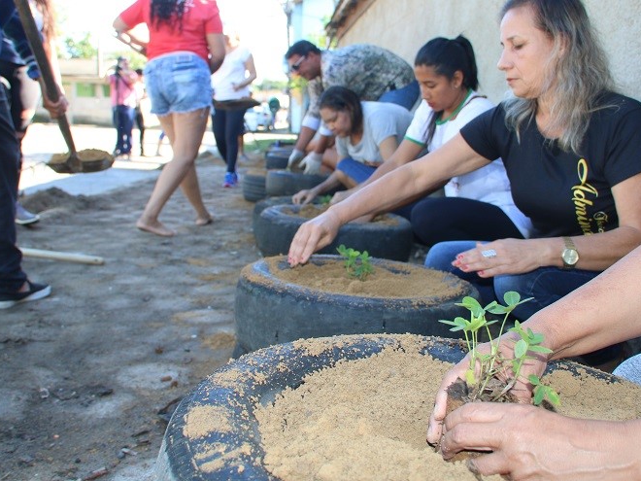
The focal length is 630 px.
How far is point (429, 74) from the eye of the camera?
3.13 m

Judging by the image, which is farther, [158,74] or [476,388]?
[158,74]

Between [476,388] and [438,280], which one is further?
[438,280]

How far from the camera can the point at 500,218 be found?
2696 mm

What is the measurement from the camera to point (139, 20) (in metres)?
4.53

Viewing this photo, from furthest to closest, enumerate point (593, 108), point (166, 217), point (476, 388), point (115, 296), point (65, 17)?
1. point (65, 17)
2. point (166, 217)
3. point (115, 296)
4. point (593, 108)
5. point (476, 388)

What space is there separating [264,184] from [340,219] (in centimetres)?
398

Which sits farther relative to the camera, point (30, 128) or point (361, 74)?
point (30, 128)

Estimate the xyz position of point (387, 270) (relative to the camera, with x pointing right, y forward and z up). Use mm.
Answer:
(249, 2316, -111)

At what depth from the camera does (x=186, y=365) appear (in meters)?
2.30

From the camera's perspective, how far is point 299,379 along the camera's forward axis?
4.02ft

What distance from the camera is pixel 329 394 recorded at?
118cm

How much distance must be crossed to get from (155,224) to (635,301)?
3834 millimetres

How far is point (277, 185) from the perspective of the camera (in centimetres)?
532

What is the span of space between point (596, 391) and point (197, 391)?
2.44 ft

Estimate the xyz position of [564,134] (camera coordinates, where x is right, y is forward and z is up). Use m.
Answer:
(0.79, 2.02, 0.34)

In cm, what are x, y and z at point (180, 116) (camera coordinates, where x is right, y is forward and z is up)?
(-98, 440, 87)

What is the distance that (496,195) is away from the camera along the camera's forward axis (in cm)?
288

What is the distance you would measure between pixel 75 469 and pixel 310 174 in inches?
155

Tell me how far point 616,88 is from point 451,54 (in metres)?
1.15

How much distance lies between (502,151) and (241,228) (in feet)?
9.63

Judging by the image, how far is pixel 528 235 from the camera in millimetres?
2622

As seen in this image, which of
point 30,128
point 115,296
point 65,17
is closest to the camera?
point 115,296
